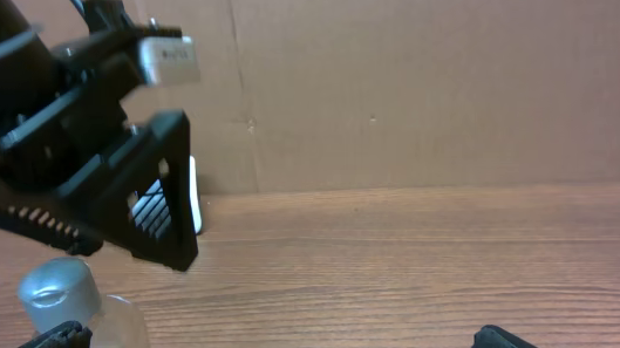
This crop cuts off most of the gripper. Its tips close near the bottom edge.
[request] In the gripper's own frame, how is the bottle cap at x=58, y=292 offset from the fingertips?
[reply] Go 0.112 meters left, 0.043 meters down and 0.075 meters forward.
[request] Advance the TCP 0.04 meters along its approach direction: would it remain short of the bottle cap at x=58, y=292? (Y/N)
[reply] Y.
